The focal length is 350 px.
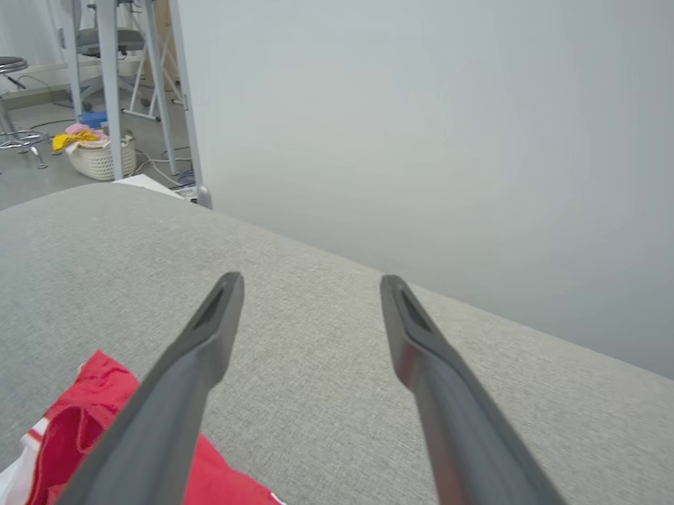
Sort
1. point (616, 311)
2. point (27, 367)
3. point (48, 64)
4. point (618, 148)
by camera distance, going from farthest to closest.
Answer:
point (48, 64) > point (616, 311) > point (618, 148) > point (27, 367)

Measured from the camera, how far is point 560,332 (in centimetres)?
56.9

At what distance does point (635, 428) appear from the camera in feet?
0.935

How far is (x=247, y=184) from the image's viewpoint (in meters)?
0.767

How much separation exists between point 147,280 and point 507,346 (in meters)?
0.371

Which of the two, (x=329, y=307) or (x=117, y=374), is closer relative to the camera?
(x=117, y=374)

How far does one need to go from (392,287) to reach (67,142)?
5.681 feet

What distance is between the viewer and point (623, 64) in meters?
0.390

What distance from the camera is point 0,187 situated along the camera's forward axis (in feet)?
4.409

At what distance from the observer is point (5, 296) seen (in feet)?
1.035

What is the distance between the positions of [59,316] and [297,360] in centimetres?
23.3

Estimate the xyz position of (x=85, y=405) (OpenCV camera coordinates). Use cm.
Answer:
(-14.2, 8.7, 17.8)

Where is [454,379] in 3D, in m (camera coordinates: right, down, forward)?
(0.024, 0.026, 0.074)

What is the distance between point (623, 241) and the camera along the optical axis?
0.472 meters

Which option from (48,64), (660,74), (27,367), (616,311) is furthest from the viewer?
(48,64)

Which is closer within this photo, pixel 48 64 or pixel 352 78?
pixel 352 78

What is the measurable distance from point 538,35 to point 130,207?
22.92 inches

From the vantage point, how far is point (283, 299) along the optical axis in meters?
0.353

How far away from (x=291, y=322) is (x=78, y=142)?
4.983 feet

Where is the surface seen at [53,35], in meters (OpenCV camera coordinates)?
(-2.266, -1.751, 2.440)

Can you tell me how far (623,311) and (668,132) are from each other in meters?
0.246

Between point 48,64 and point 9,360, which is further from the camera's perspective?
point 48,64

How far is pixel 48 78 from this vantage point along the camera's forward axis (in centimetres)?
252.0
